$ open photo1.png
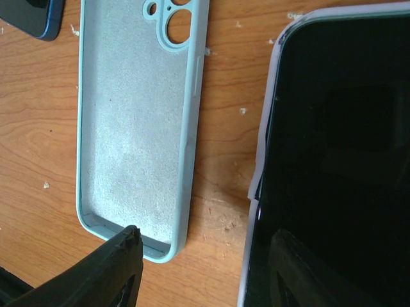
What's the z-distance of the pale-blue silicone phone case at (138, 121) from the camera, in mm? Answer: 135
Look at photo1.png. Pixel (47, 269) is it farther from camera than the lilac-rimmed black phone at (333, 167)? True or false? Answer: True.
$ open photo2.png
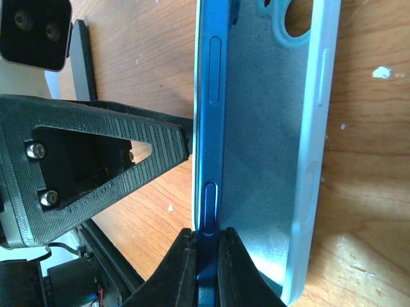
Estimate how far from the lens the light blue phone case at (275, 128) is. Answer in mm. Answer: 109
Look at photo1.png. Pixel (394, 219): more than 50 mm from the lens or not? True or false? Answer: True.
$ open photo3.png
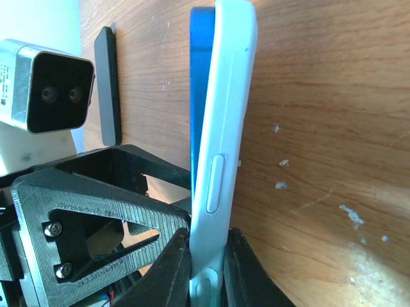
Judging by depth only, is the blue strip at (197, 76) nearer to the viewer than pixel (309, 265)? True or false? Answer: True.
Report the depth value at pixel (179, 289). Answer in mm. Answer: 58
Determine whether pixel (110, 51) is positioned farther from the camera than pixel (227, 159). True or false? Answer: True.
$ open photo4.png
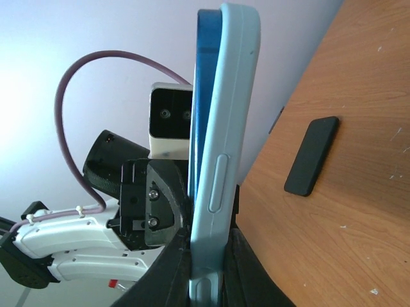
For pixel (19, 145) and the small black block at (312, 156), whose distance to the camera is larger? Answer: pixel (19, 145)
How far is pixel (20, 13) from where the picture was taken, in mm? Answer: 559
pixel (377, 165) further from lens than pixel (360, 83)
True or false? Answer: False.
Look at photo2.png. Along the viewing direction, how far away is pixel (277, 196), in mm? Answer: 111
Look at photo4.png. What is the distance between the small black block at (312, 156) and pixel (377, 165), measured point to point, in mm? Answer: 120
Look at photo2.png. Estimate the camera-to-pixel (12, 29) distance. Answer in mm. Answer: 118
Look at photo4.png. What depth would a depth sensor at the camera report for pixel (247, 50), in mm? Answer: 67
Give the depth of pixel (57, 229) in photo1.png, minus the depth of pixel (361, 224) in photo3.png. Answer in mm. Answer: 99
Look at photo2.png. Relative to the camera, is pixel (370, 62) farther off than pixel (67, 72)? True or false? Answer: False.
